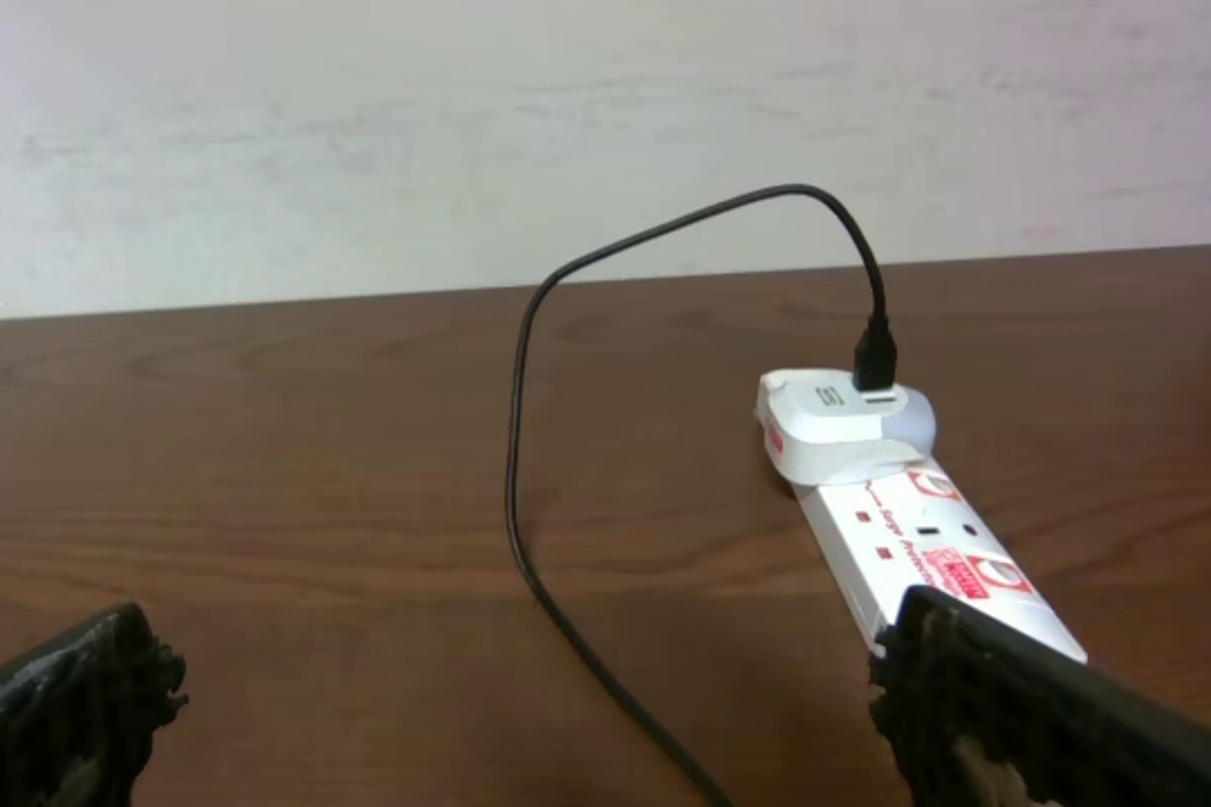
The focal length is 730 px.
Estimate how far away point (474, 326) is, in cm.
55.4
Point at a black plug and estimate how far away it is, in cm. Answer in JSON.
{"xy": [875, 357], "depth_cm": 32.6}
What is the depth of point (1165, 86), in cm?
52.0
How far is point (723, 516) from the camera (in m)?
0.350
